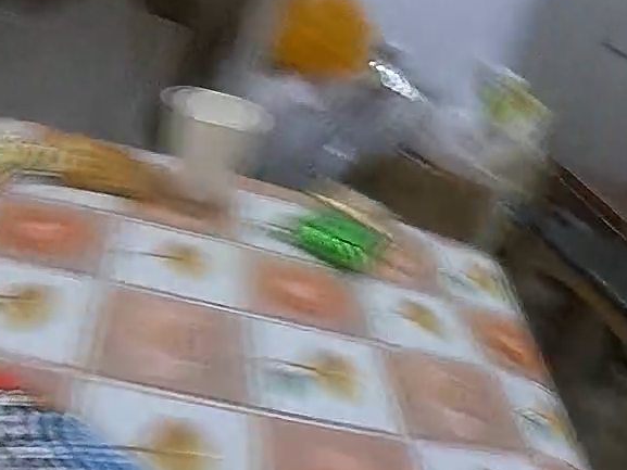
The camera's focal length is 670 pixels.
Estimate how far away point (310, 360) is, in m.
0.442
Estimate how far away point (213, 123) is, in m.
0.529
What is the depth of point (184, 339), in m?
0.422
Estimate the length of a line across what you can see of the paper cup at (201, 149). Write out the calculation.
Real span ≈ 9.8 cm
Edge pixels: (184, 196), (223, 92)
Span in pixels = √((223 - 184)² + (196 - 92)²) = 111 px
